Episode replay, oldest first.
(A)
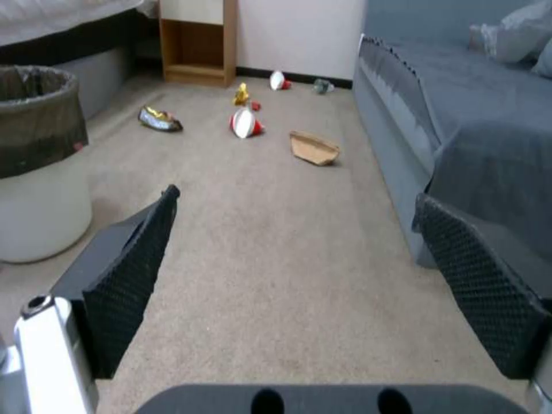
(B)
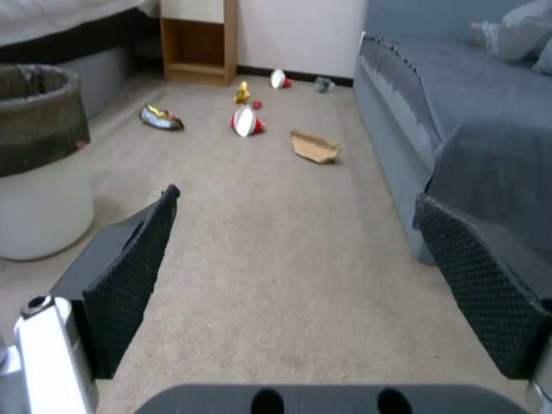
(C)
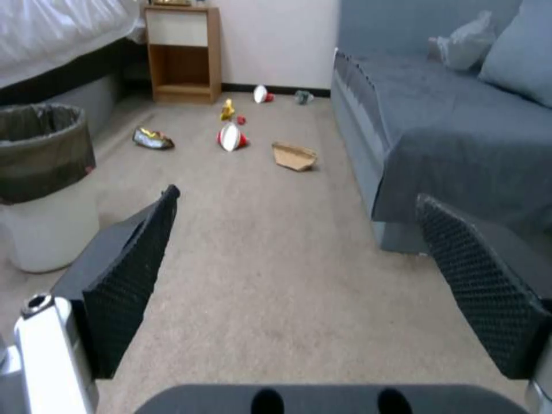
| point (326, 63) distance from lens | 1.96 m |
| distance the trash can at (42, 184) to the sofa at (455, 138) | 0.91 m |
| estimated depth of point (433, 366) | 0.52 m |
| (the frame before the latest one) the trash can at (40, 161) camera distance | 0.52 m |
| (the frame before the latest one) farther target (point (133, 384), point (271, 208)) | Point (271, 208) |
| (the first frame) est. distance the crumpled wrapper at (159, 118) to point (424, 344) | 1.09 m |
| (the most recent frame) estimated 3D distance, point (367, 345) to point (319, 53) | 1.71 m |
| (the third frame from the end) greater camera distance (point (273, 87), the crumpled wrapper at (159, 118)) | Point (273, 87) |
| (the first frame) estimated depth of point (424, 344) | 0.50 m |
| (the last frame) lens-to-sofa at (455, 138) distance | 0.62 m |
